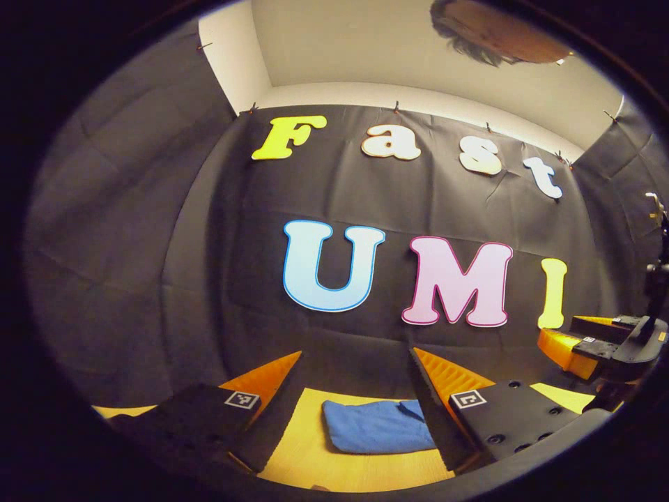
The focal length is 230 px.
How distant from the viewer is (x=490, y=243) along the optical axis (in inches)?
22.18

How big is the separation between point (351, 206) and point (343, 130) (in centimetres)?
37.8

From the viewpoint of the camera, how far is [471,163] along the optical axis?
66.0cm

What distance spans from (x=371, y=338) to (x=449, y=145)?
0.822 meters

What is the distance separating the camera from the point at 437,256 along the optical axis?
581 mm

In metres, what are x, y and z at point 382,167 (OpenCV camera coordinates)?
(0.158, -0.321, 0.692)

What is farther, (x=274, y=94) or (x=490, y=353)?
(x=274, y=94)

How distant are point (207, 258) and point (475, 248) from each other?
34.50 inches

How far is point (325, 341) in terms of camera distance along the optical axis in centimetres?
60.3

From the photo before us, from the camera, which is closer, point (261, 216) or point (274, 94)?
point (261, 216)

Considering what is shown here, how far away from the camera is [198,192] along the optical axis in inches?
28.33

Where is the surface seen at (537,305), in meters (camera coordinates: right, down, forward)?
(0.650, 0.199, 0.473)

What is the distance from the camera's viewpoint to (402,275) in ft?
1.998

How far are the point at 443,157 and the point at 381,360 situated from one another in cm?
80.6

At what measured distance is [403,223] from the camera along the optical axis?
0.641 meters

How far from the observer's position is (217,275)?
673mm

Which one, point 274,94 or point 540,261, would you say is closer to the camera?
point 540,261

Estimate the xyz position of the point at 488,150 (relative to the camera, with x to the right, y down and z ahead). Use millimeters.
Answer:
(620, -484, 670)

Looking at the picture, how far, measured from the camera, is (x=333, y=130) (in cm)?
74.4

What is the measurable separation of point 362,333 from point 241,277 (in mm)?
415

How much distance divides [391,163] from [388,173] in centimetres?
4.9
